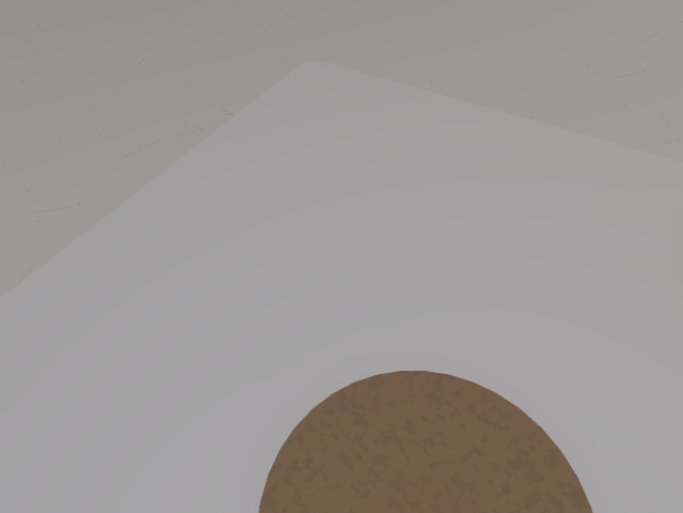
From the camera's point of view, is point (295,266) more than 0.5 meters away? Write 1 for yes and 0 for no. 0
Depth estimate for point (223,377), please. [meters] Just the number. 0.188
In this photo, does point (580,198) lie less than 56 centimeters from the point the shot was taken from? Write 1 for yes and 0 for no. 1
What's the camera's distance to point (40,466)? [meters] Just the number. 0.169
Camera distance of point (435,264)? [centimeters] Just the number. 21.9
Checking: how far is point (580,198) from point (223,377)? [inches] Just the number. 7.1
